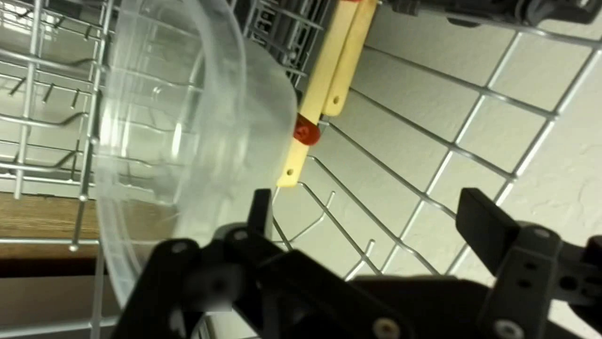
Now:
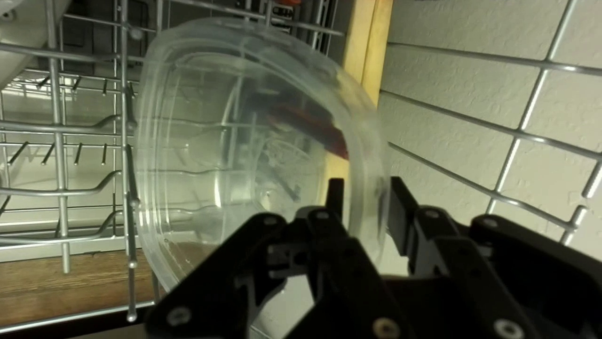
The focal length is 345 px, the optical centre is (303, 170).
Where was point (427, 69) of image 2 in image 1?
[400, 79]
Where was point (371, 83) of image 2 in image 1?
[342, 79]
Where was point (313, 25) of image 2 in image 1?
[297, 14]
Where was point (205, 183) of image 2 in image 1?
[168, 142]
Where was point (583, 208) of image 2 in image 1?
hidden
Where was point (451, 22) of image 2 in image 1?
[429, 40]
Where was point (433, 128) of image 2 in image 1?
[395, 135]
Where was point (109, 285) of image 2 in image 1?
[57, 232]
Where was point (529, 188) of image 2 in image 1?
hidden
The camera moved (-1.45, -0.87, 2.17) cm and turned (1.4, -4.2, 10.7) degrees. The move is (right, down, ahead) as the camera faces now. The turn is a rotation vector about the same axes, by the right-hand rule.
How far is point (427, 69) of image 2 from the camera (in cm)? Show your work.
Same point in image 1: (400, 79)
Lens distortion: small
Corrected for the turn = (400, 79) rotated by (-1.4, 4.2, -10.7) degrees = (409, 67)
Parallax in x = 409 - 427 = -18 px
Pixels from centre = 409 - 303 = 106 px
Depth = (focal length * move right - pixels from centre * move ahead) / parallax = (345 * (-1.45) - 106 * 2.17) / (-18) = (-500.25 - 230.02) / (-18) = -730.27 / (-18) = 40.6 cm
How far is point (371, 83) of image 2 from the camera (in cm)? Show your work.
Same point in image 1: (342, 79)
Lens distortion: small
Corrected for the turn = (342, 79) rotated by (-1.4, 4.2, -10.7) degrees = (350, 79)
Parallax in x = 350 - 371 = -21 px
Pixels from centre = 350 - 303 = 47 px
Depth = (focal length * move right - pixels from centre * move ahead) / parallax = (345 * (-1.45) - 47 * 2.17) / (-21) = (-500.25 - 101.99) / (-21) = -602.24 / (-21) = 28.7 cm
